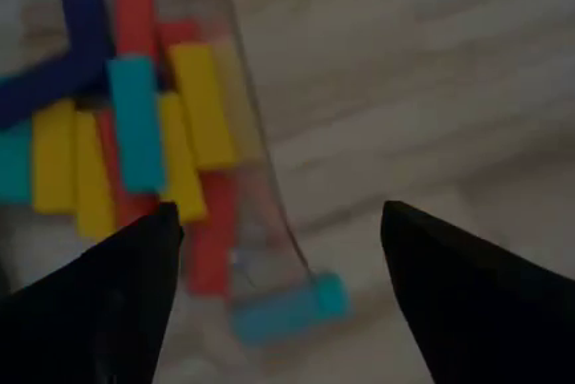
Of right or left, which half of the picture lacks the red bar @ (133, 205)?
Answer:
right
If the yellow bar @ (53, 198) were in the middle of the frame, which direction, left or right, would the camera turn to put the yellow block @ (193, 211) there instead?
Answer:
right
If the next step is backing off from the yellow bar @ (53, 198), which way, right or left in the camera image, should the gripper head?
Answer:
right
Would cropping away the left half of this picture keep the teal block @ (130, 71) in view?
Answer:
no
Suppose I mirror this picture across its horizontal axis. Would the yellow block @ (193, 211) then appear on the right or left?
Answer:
left
